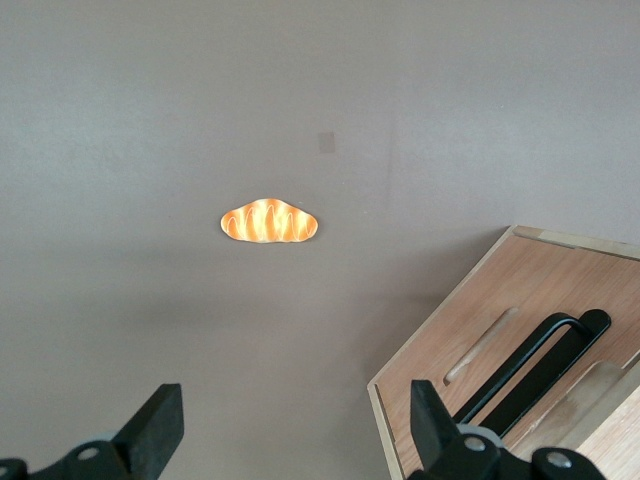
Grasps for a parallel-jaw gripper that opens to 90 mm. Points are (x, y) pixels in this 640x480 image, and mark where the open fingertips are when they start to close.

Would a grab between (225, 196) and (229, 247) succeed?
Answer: No

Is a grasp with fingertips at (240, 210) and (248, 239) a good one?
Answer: No

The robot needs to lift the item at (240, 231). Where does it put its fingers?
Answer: [[270, 192], [270, 247]]

